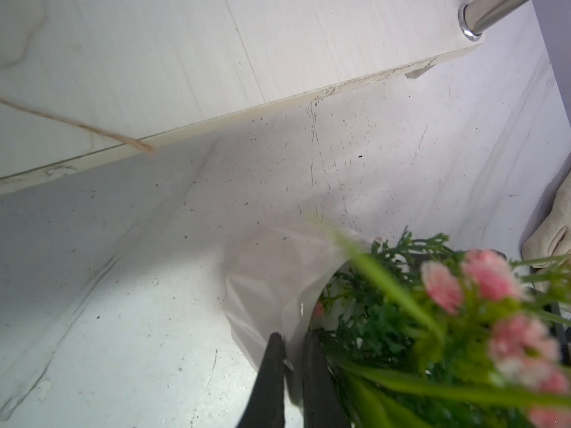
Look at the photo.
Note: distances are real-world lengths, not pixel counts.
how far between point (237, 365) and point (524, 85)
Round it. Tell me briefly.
Roughly 52 centimetres.
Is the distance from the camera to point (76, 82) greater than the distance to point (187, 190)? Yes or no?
no
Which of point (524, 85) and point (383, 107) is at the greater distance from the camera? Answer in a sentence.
Point (524, 85) is the more distant one.
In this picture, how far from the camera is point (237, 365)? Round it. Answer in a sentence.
That's 18 centimetres.
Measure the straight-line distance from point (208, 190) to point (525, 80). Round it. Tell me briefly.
Approximately 49 centimetres.
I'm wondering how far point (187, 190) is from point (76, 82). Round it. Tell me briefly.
Roughly 8 centimetres.
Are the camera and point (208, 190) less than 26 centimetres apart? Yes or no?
yes
